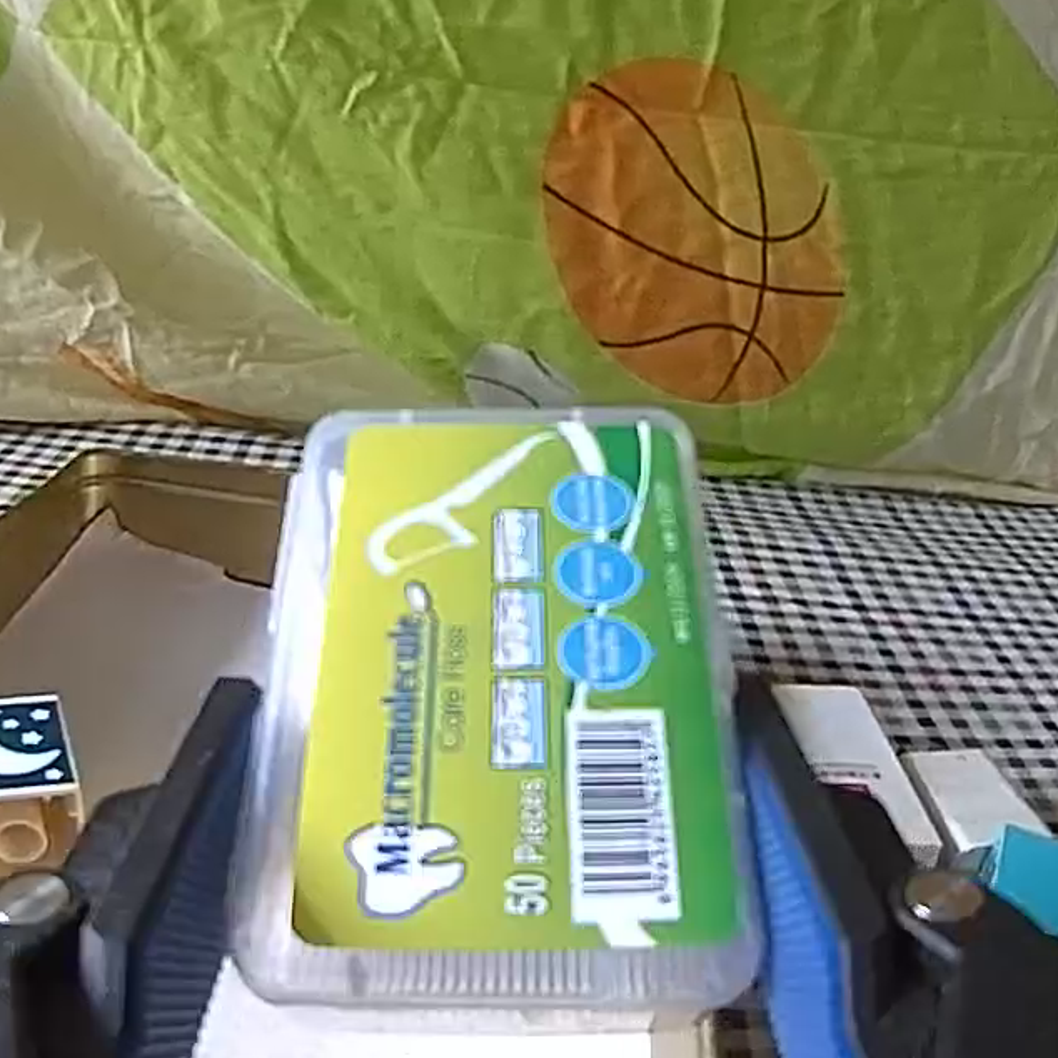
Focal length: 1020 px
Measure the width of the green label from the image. 4 cm
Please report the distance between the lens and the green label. 10 cm
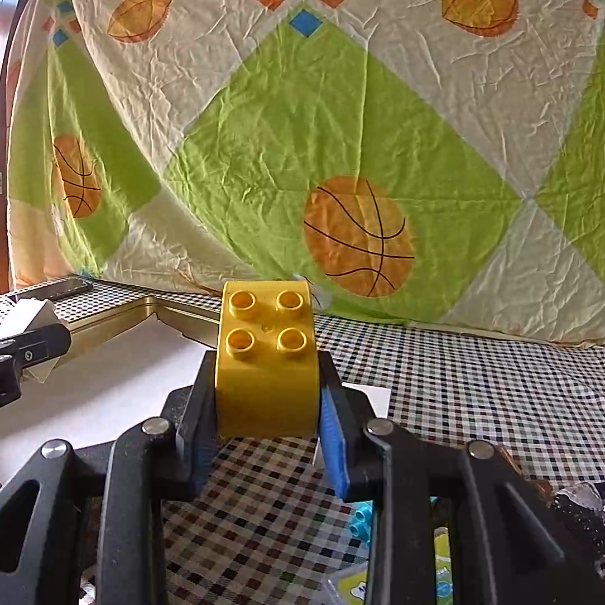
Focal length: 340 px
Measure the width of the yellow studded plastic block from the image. 3 cm
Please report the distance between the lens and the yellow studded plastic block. 10 cm
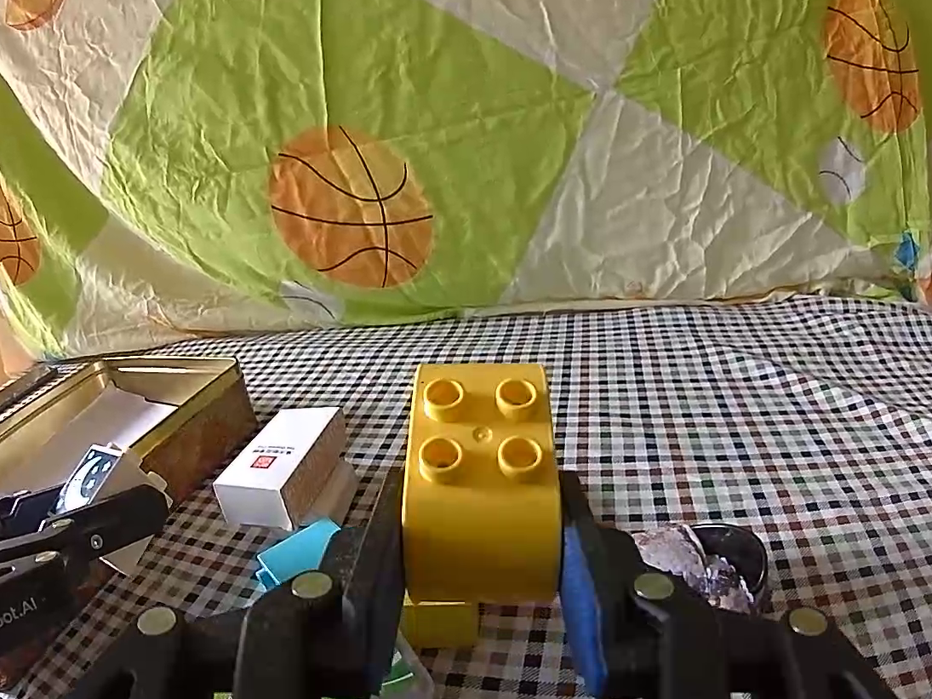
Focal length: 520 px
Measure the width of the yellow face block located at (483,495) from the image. 3 cm
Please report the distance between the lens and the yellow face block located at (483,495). 10 cm
